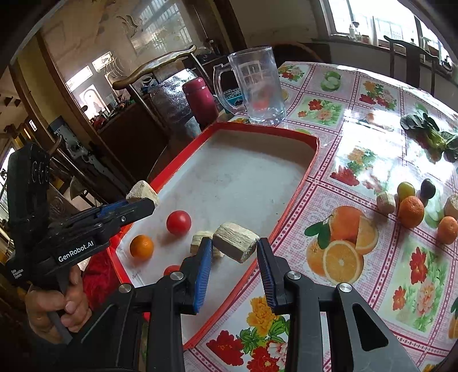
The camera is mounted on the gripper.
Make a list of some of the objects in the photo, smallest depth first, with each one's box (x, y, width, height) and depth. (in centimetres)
- orange fruit: [323, 240, 41, 44]; 14.1 cm
- orange fruit: [355, 216, 24, 39]; 14.4 cm
- orange fruit: [306, 239, 19, 38]; 15.8 cm
- orange fruit: [328, 205, 36, 38]; 16.6 cm
- orange fruit: [130, 235, 24, 25]; 19.5 cm
- red tomato: [166, 210, 26, 27]; 20.4 cm
- clear glass mug: [213, 46, 73, 79]; 23.9 cm
- white tray with red rim: [108, 122, 211, 227]; 24.4 cm
- red thermos bottle: [182, 77, 37, 53]; 42.1 cm

